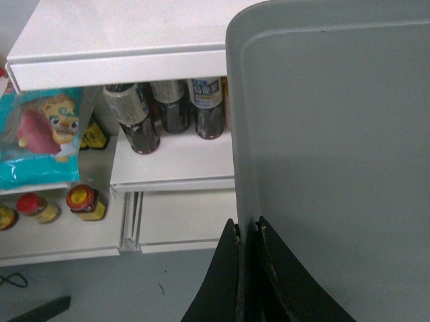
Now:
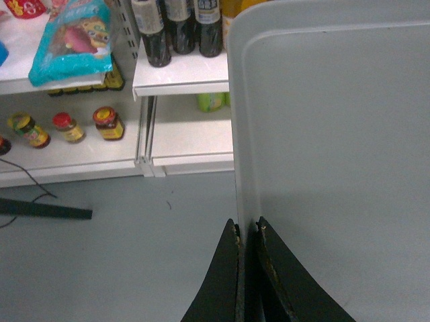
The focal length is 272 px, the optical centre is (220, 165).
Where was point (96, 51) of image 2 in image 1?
[59, 150]
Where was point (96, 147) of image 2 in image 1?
[73, 228]
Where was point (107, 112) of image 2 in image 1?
[83, 193]
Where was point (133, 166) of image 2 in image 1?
[117, 254]
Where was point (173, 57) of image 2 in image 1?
[162, 138]
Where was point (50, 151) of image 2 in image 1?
[16, 235]
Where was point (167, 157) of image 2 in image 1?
[158, 244]
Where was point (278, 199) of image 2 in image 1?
moved
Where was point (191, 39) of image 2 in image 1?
[184, 118]
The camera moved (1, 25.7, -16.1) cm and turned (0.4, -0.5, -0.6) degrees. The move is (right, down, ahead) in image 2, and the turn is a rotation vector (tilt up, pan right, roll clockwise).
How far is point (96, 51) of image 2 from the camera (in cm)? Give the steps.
Match in image 1: (59, 150)
Lens distortion: small
Corrected for the turn = (59, 150) rotated by (-0.4, 0.5, 0.6) degrees = (62, 150)
Parallax in y = 150 − 51 = 99 px
Pixels from centre = 150 − 165 = -15 px
Depth = (focal length × move down − pixels from centre × move ahead) ÷ parallax = (272 × 25.7 − (-15) × (-16.1)) ÷ 99 = (6990.4 − 241.5) ÷ 99 = 6748.9 ÷ 99 = 68.2 cm
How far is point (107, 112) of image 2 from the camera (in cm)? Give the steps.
Match in image 1: (83, 193)
Lens distortion: small
Corrected for the turn = (83, 193) rotated by (-0.4, 0.5, 0.6) degrees = (86, 193)
Parallax in y = 193 − 112 = 81 px
Pixels from centre = 193 − 165 = 28 px
Depth = (focal length × move down − pixels from centre × move ahead) ÷ parallax = (272 × 25.7 − 28 × (-16.1)) ÷ 81 = (6990.4 − (-450.8)) ÷ 81 = 7441.2 ÷ 81 = 91.9 cm
